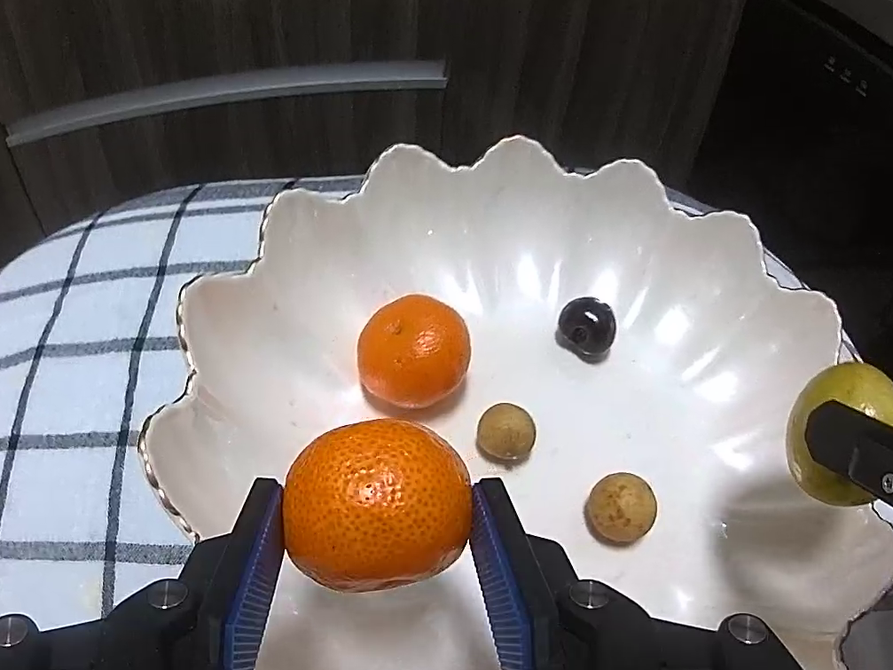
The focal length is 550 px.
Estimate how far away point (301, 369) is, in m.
0.22
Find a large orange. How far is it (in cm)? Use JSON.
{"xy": [375, 496], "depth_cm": 10.5}
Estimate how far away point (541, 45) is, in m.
0.58
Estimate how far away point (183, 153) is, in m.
0.64
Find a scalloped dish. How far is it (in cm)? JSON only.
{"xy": [710, 360], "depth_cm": 22.7}
